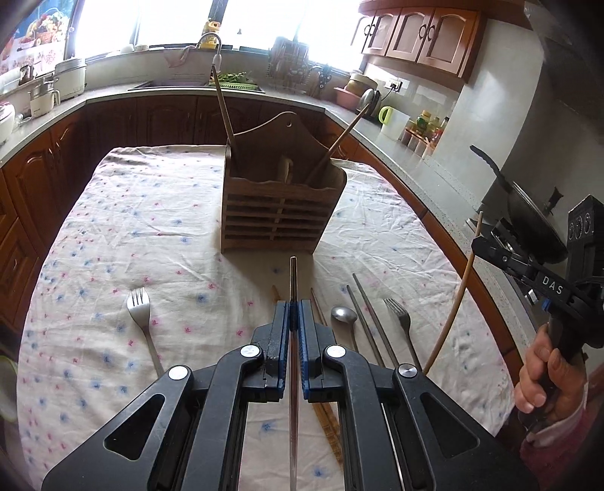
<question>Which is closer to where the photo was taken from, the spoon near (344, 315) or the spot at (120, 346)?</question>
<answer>For the spoon near (344, 315) versus the spot at (120, 346), closer to the camera is the spot at (120, 346).</answer>
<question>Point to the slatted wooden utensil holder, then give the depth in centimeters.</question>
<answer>(281, 212), 29 centimetres</answer>
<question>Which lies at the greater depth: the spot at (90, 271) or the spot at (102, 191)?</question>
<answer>Of the spot at (90, 271) and the spot at (102, 191), the more remote from the camera is the spot at (102, 191).</answer>
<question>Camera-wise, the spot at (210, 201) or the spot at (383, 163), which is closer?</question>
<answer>Between the spot at (210, 201) and the spot at (383, 163), the one more in the foreground is the spot at (210, 201).</answer>
